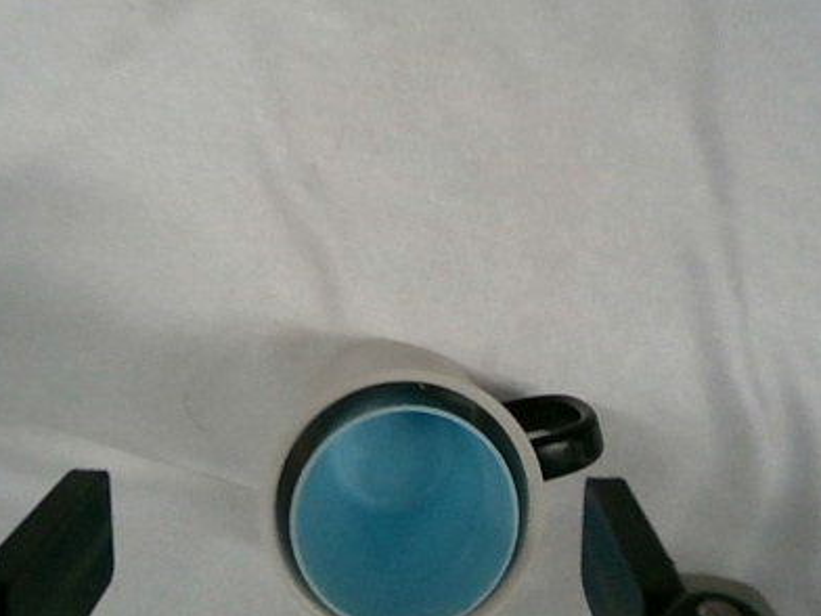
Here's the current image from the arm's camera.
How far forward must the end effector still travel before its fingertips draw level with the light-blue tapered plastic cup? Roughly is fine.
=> ~158 mm
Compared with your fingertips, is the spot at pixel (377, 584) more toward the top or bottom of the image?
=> bottom
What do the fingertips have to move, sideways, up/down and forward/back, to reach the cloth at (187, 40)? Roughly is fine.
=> left by 80 mm, up by 117 mm, forward by 188 mm
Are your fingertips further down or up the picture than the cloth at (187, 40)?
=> down
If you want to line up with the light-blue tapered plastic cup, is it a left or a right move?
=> right
